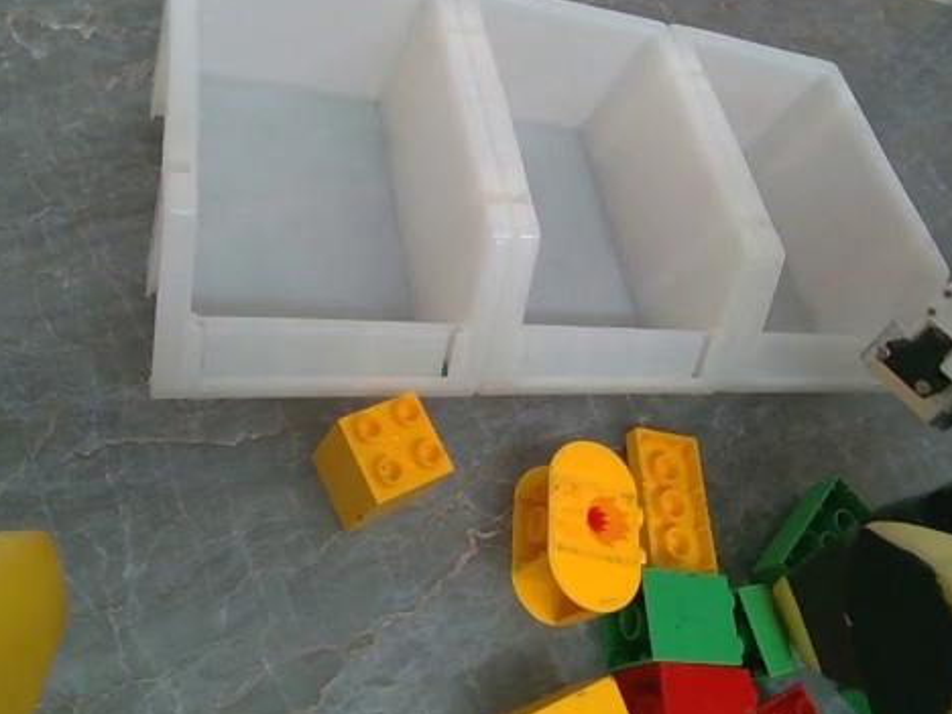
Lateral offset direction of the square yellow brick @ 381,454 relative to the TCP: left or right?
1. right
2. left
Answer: 2
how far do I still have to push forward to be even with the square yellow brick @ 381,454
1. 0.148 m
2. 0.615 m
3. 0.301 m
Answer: 1
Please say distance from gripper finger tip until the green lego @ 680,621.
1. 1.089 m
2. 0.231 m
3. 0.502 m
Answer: 2
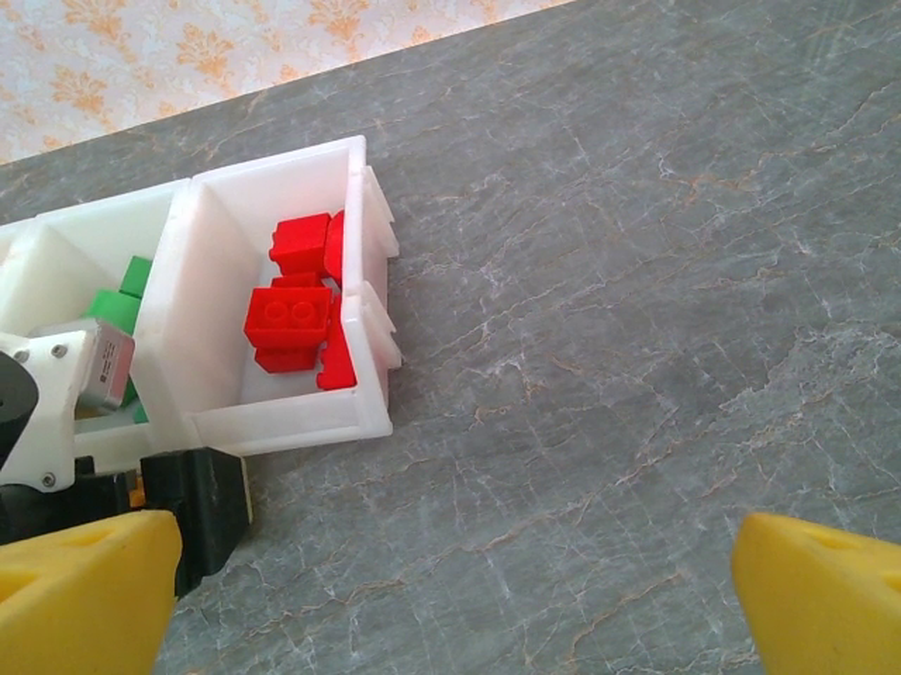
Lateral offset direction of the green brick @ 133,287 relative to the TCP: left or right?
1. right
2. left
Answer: 2
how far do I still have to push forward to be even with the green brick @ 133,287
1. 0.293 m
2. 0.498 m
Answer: 1
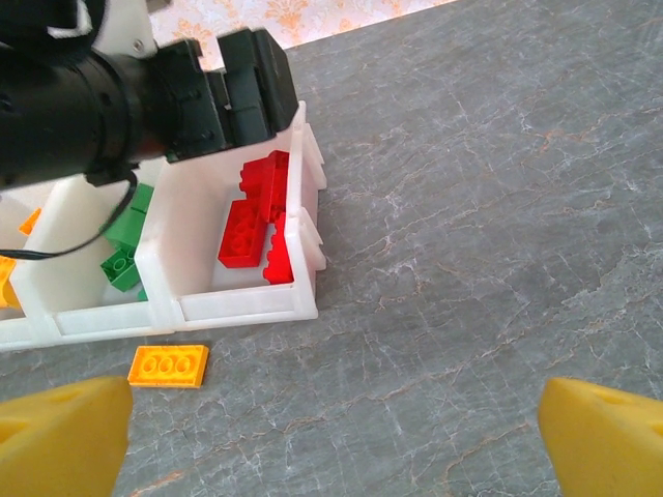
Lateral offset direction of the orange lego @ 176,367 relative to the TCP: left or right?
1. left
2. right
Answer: 1
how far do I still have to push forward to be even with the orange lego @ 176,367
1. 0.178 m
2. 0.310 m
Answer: 1
